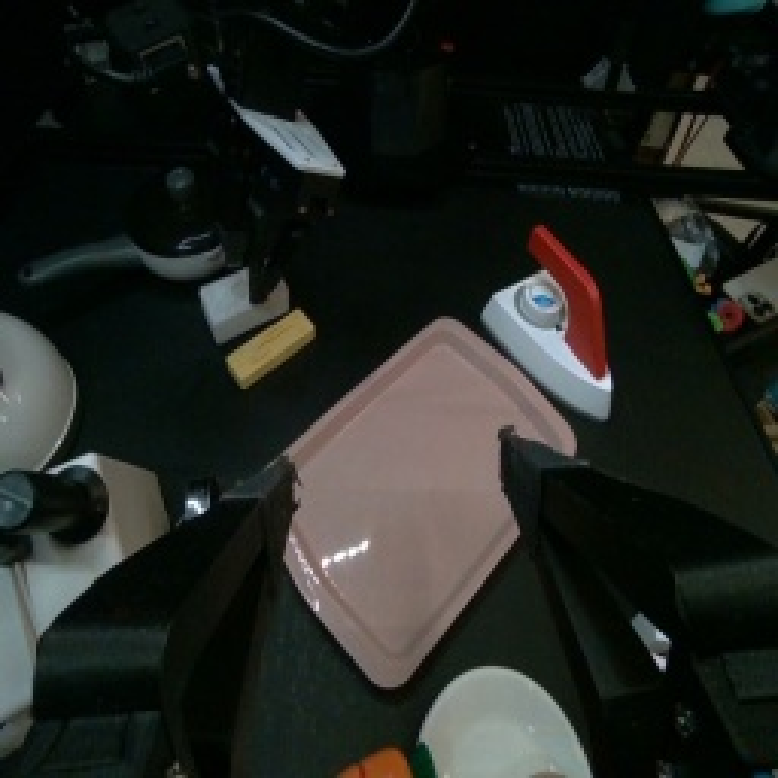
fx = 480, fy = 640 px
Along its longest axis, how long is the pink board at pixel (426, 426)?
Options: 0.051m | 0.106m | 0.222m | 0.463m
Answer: 0.222m
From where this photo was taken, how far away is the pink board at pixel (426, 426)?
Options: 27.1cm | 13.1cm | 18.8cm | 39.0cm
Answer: 39.0cm
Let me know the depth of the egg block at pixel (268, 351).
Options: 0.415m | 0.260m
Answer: 0.415m
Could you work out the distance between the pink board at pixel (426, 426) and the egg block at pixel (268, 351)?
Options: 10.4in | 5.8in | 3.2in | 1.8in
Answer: 5.8in
